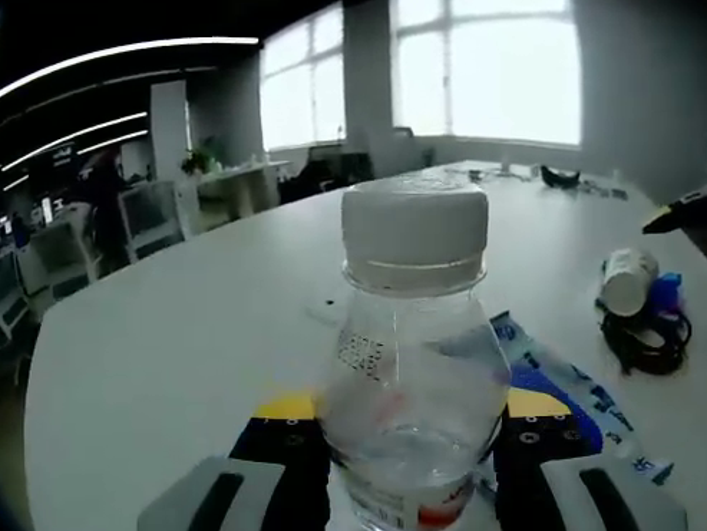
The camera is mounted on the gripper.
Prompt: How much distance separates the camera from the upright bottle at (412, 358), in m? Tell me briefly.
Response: That's 0.06 m.

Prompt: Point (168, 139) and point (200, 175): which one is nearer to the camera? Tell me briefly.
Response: Closer: point (200, 175)

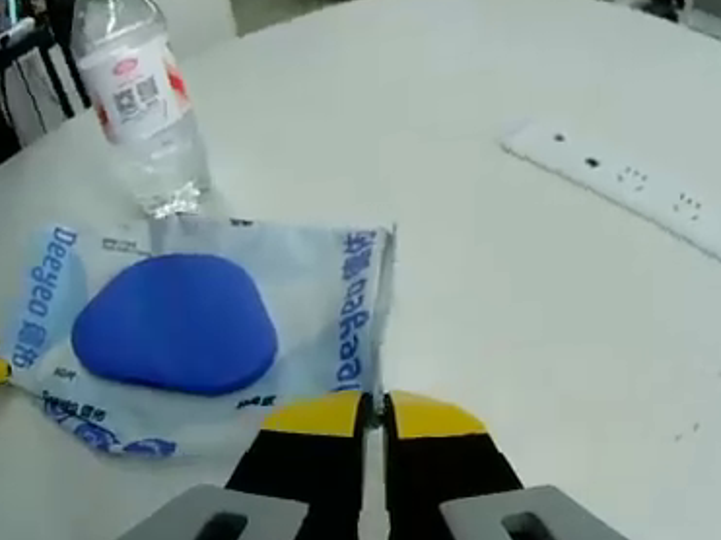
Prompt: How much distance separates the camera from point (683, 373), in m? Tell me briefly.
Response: That's 0.14 m.

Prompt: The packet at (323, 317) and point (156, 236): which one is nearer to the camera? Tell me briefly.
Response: Closer: the packet at (323, 317)

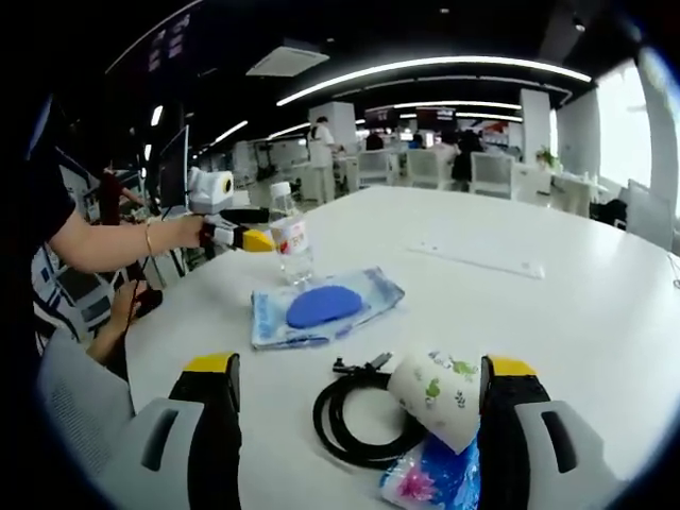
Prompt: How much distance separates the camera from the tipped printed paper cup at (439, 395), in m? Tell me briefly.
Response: That's 0.12 m.

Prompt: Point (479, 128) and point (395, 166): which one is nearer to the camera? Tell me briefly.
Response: Closer: point (395, 166)

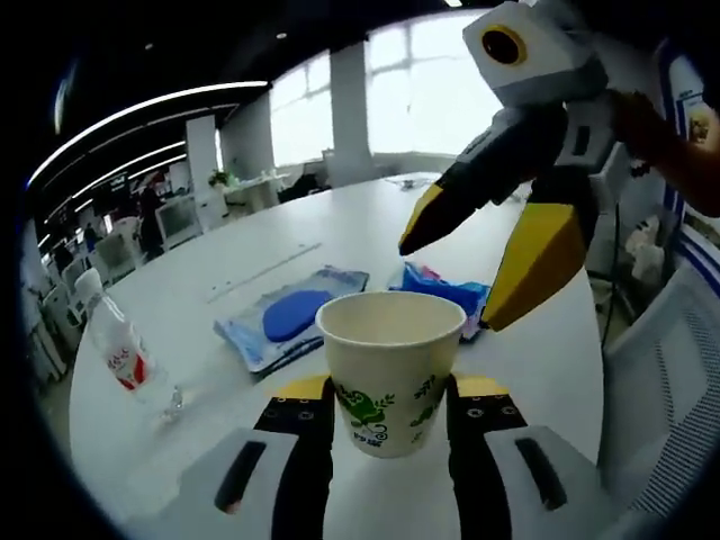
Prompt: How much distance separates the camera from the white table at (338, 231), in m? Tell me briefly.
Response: That's 0.61 m.

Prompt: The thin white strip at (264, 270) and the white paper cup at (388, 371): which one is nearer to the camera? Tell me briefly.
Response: Closer: the white paper cup

